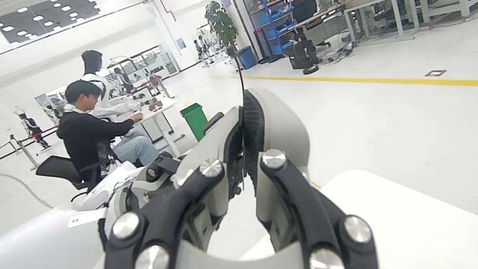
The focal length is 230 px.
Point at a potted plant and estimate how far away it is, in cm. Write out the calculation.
Location: (220, 24)
Edge pixels: (208, 4), (235, 45)
Size in the image = sqrt((235 - 208)^2 + (45 - 4)^2) = 49 px
True size: about 118.8 cm
Distance from the camera = focal length * true size / size in the image = 230 * 118.8 / 49 = 557.6 cm
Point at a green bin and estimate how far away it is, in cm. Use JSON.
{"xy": [193, 114], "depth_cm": 265.9}
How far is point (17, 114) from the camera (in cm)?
570.2
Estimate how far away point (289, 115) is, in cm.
10.2
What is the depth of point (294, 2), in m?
4.435
